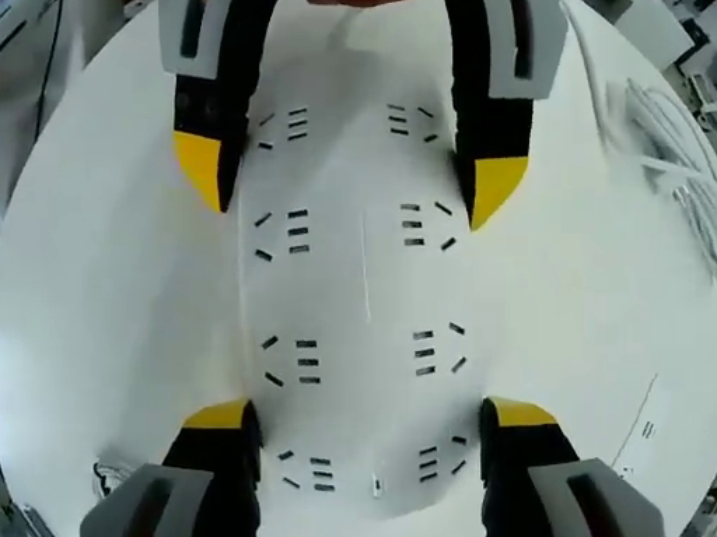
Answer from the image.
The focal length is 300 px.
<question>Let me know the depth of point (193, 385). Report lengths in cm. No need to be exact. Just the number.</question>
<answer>12</answer>
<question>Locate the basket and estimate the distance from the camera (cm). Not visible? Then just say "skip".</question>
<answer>skip</answer>
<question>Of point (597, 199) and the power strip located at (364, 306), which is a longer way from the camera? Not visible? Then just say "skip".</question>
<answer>point (597, 199)</answer>
